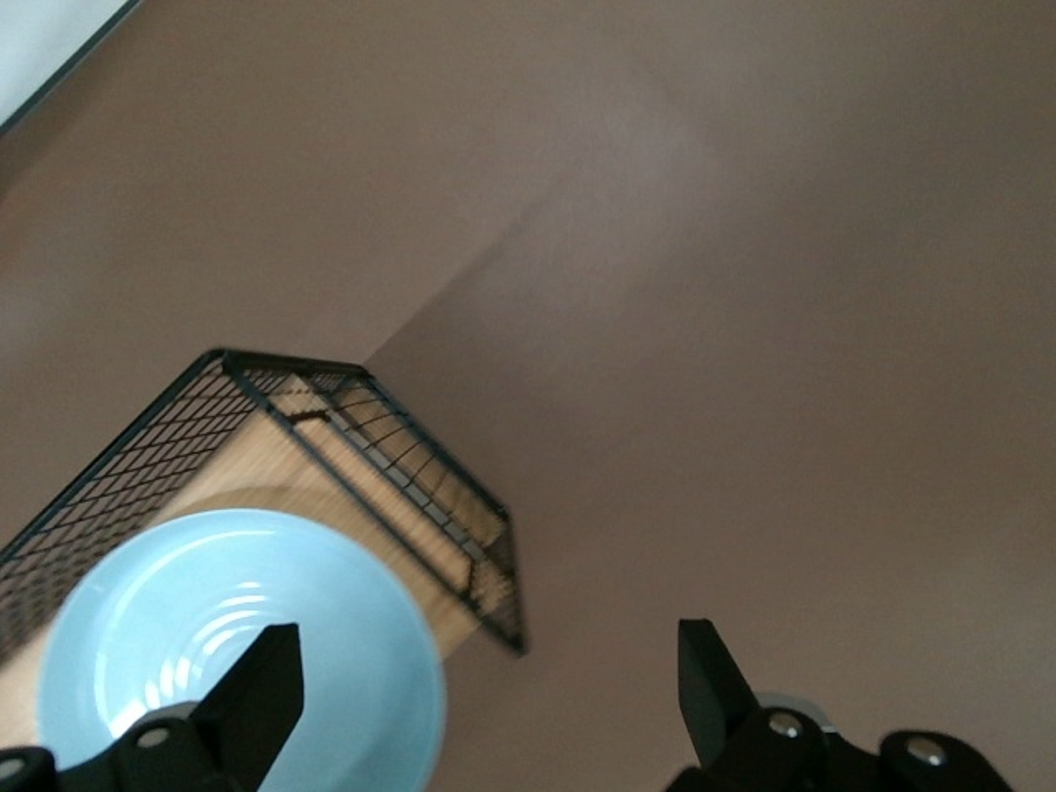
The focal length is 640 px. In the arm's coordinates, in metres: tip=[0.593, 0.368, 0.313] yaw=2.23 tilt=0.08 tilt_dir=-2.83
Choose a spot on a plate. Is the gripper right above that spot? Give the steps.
Plate: at (170, 609)
Where the gripper would land: (503, 459)
Error right in the picture ~ -0.158 m
Error up in the picture ~ -0.045 m
Picture right, in the arm's axes = (cos(yaw), sin(yaw)) = (cos(2.23), sin(2.23)) = (-0.612, 0.790)
Picture up, in the arm's axes = (-sin(yaw), cos(yaw)) = (-0.790, -0.612)
Move = error right * picture right + error up * picture up = -0.158 * (-0.612, 0.790) + (-0.045) * (-0.790, -0.612) = (0.132, -0.097) m
New position = tip + move = (0.593, 0.368) + (0.132, -0.097) = (0.725, 0.271) m
Distance to move = sqrt(0.132**2 + (-0.097)**2) = 0.164 m
Lined up (within 0.02 m)? 0.164 >= 0.02, so no
